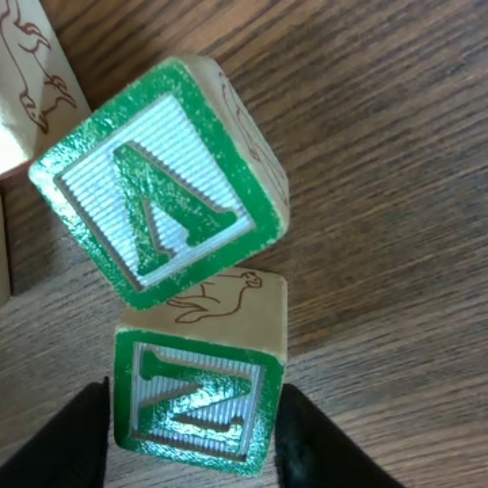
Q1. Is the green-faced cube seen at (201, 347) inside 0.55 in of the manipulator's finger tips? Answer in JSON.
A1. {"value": false}

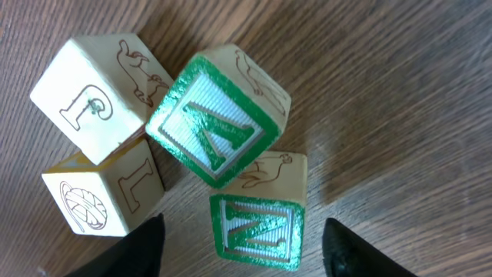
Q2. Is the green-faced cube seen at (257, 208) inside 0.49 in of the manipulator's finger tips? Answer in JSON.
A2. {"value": false}

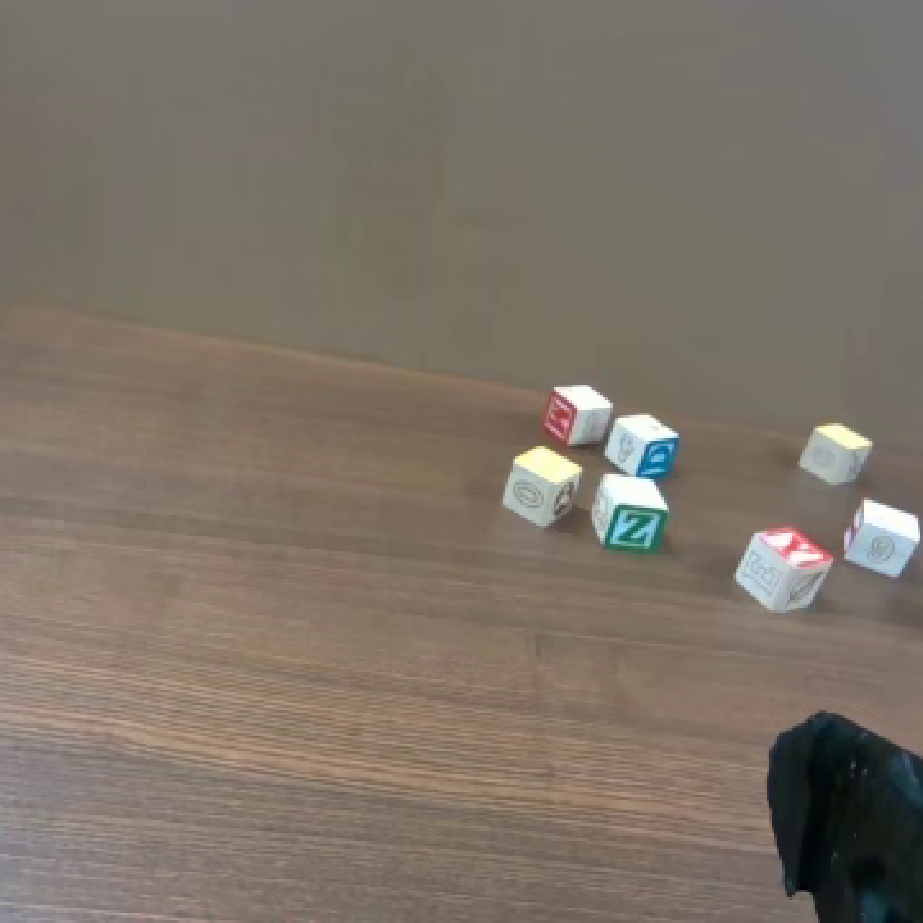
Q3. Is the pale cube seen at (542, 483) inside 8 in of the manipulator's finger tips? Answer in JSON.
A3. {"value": false}

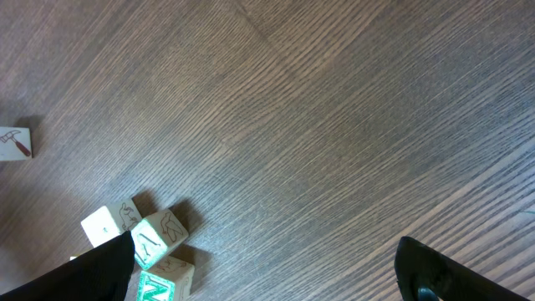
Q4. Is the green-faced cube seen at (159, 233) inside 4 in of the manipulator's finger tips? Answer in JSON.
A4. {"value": false}

